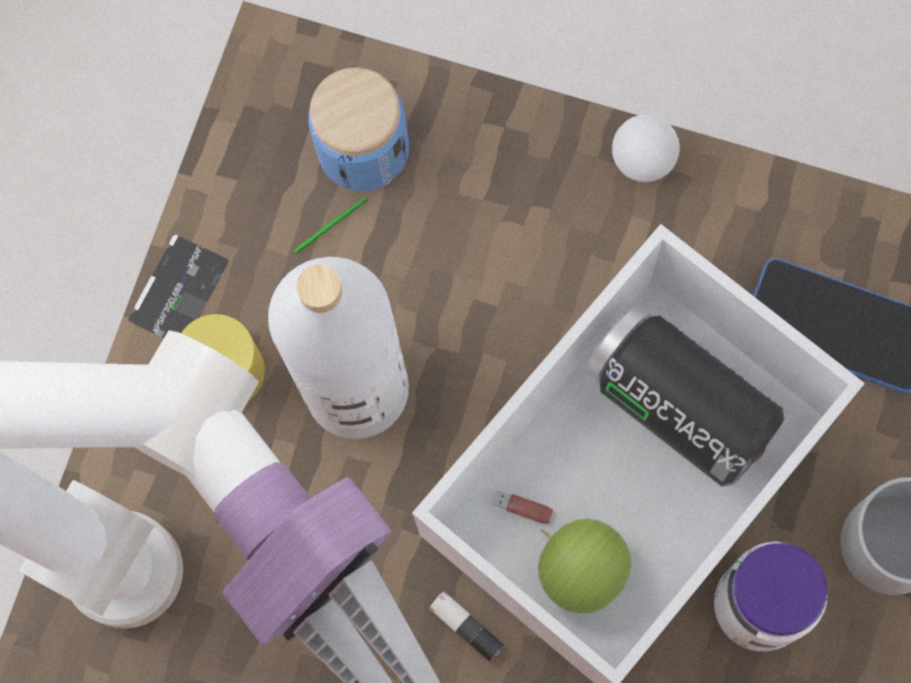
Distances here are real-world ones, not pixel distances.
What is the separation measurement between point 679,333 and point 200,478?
0.424m

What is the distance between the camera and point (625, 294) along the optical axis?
4.780 feet

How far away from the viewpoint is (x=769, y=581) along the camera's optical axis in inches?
53.04

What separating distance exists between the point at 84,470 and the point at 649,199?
1.747 feet

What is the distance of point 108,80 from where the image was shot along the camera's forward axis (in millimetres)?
2397

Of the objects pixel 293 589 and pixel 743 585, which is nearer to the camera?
pixel 293 589

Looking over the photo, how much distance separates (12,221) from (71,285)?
120 millimetres

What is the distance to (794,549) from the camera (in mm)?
1353

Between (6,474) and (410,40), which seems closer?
(6,474)

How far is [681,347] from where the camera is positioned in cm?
139.8

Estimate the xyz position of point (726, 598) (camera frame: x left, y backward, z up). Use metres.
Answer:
(-0.207, -1.374, -0.196)

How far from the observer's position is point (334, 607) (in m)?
1.198

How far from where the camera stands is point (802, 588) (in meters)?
1.345

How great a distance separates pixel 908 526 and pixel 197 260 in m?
0.637

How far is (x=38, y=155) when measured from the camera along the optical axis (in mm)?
2374

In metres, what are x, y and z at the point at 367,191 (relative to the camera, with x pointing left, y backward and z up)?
(0.076, -1.556, 0.130)

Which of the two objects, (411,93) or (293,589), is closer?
(293,589)
